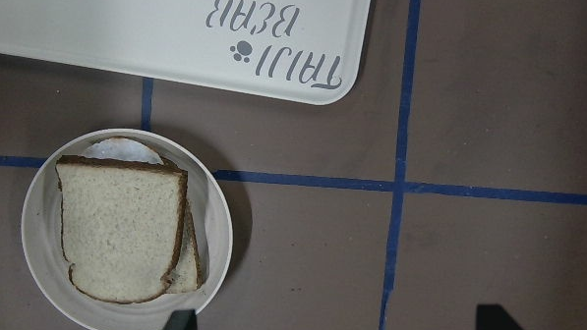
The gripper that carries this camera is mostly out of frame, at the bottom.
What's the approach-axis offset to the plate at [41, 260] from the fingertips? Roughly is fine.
Moving straight along its axis, the tool tip reaches the level of the plate at [41, 260] after 11 in.
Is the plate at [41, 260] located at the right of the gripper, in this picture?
No.
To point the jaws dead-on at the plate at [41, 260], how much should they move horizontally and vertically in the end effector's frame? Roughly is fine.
In the gripper's own frame, pointing the fingers straight at the plate at [41, 260] calls for a shift of 10 in to the left and 3 in down.
